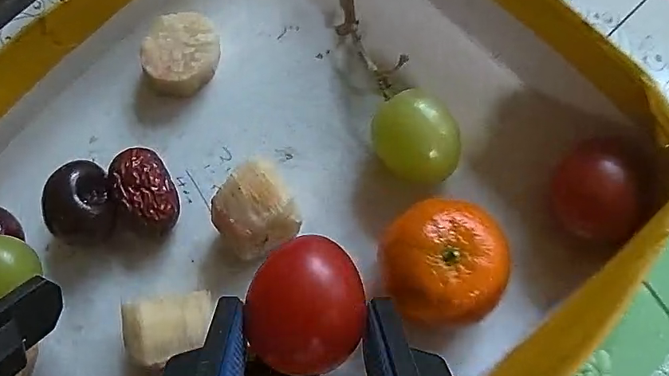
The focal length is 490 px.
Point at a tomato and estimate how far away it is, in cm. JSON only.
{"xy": [307, 300], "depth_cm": 11.0}
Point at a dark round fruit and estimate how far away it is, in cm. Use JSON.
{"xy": [76, 203], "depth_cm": 14.6}
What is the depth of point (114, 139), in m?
0.174
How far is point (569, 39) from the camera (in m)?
0.120
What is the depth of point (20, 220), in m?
0.172
